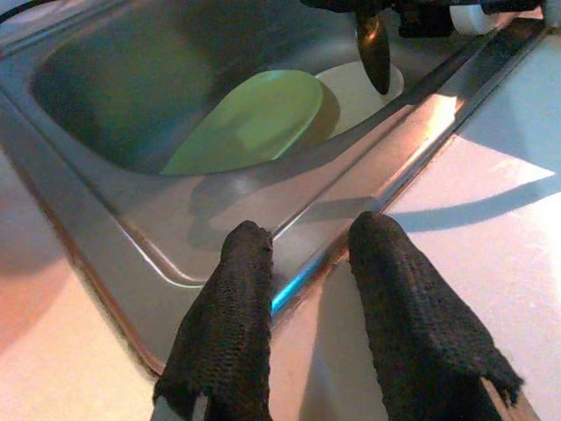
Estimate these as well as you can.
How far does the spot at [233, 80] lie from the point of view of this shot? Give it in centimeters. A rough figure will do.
48 cm
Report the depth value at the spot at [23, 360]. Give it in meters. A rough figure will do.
0.12 m
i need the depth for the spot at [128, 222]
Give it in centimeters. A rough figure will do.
14 cm
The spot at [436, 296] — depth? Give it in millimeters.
65 mm
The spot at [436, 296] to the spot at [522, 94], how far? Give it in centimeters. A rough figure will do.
13 cm
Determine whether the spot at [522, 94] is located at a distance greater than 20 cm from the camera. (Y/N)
N
